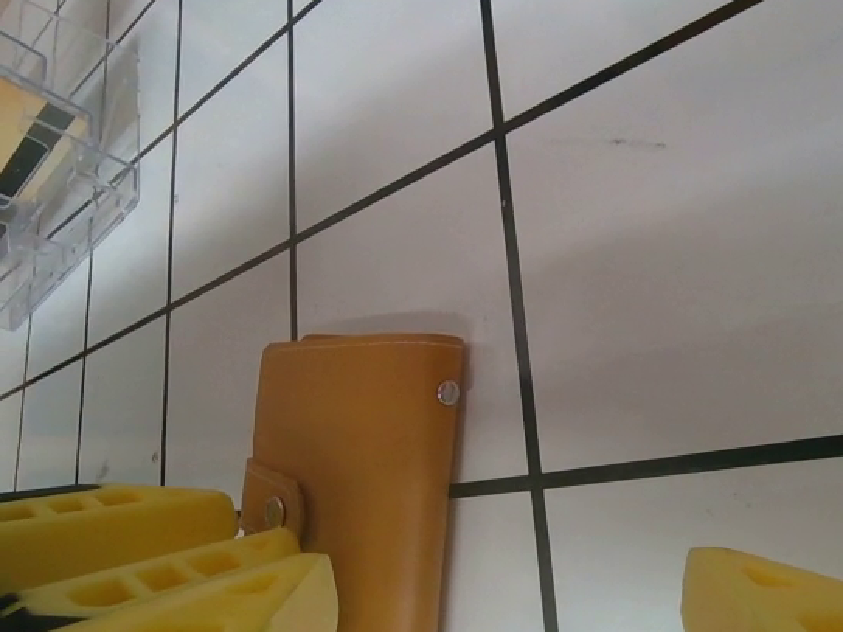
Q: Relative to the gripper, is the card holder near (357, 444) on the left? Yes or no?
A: yes
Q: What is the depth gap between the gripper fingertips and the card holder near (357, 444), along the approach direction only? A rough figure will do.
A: 7 centimeters
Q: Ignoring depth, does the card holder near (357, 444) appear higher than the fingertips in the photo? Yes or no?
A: yes
